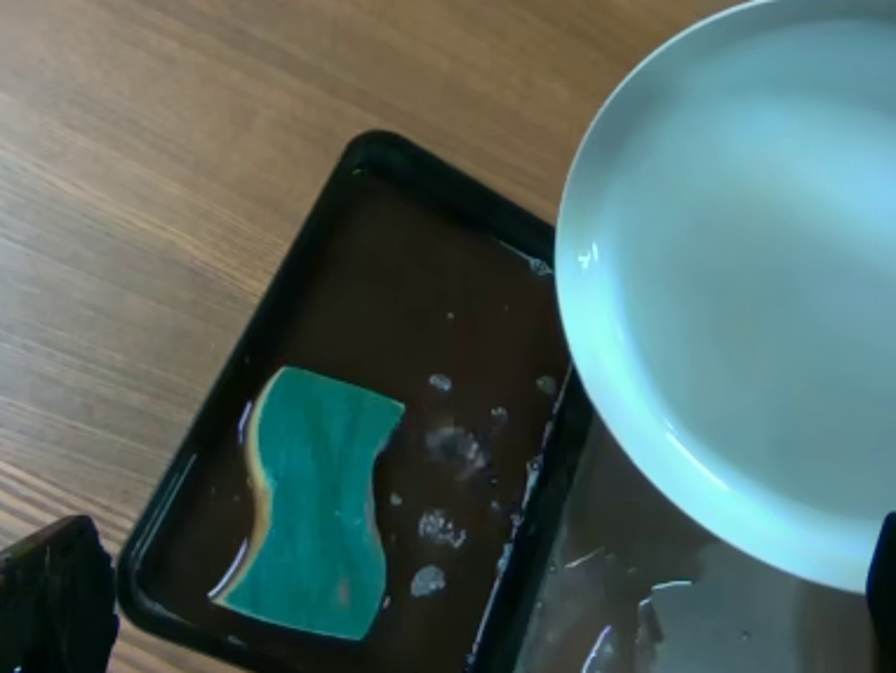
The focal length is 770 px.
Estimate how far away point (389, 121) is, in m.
0.466
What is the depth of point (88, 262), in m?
0.372
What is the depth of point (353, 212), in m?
0.435
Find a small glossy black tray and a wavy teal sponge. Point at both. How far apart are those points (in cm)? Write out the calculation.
Small glossy black tray: pixel (262, 342), depth ≈ 39.2 cm
Wavy teal sponge: pixel (318, 497), depth ≈ 36.1 cm
Offset in the image plane ≈ 8.0 cm
Depth offset = 39.2 − 36.1 = 3.1 cm
Straight-line distance = √(offset in the image plane² + depth offset²) = √(8.0² + 3.1²) = 8.6 cm
